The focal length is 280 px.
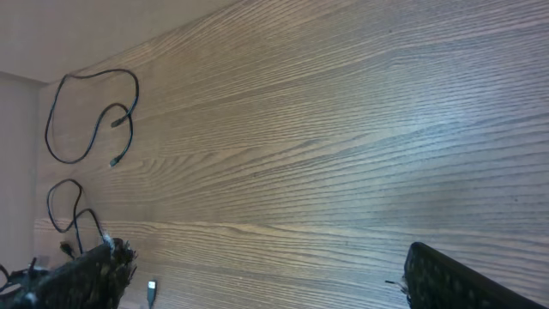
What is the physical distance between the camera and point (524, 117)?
286mm

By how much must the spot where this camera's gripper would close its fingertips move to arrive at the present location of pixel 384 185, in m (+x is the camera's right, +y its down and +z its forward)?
(0.141, 0.006, 0.252)

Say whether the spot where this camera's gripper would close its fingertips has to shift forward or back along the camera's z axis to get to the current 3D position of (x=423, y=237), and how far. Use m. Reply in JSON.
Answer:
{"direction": "forward", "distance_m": 0.228}

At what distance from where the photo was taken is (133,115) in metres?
0.60

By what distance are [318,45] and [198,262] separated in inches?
15.94

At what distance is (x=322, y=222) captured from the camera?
0.38 m

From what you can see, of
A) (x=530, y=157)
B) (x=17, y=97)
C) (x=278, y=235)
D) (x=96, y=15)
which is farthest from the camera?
(x=17, y=97)

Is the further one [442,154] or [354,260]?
[354,260]

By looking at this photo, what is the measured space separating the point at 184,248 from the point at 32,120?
0.68m

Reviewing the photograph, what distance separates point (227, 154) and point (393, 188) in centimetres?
26.0

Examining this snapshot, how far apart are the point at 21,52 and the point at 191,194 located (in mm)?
539

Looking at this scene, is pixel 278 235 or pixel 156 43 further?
pixel 156 43

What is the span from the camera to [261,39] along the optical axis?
45.1 centimetres

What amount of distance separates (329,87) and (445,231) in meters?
0.23

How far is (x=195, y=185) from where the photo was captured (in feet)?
1.63

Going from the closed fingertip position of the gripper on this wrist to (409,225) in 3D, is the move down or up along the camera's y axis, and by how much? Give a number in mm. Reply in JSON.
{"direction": "down", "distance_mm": 51}

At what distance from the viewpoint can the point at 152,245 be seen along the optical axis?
21.26 inches

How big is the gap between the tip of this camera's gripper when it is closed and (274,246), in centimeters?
33.6

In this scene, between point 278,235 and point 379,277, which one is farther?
point 278,235

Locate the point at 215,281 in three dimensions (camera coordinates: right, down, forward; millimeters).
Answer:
(-94, 212, 461)

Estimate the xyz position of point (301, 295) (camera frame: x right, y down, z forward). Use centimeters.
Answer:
(4.1, 20.0, 38.9)

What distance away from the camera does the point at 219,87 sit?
487mm

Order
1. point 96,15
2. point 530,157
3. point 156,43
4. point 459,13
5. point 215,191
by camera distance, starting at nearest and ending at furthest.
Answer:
point 530,157 → point 459,13 → point 215,191 → point 96,15 → point 156,43

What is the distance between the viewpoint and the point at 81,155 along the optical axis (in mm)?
684

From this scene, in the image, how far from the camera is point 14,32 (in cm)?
55.0

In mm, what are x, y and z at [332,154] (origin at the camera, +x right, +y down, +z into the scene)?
(83, 1, 382)

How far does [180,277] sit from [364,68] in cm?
46.2
